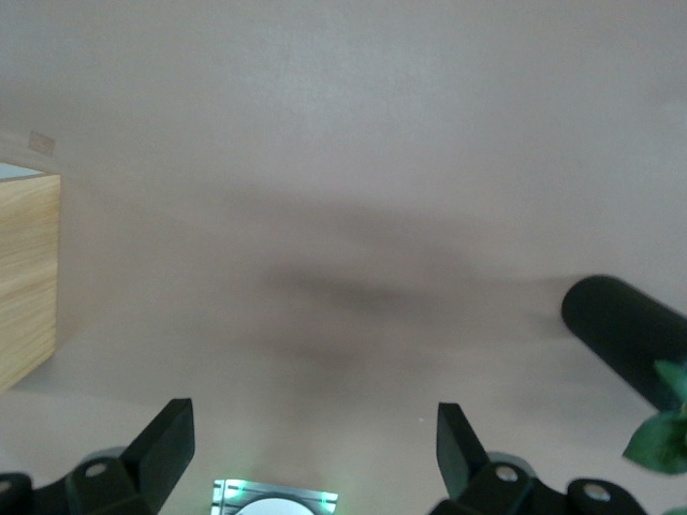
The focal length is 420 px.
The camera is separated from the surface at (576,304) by 53.4 centimeters.
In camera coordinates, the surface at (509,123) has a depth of 49.3 centimeters.
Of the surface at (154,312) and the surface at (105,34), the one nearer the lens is the surface at (105,34).
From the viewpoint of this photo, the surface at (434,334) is 57.0 centimeters away.
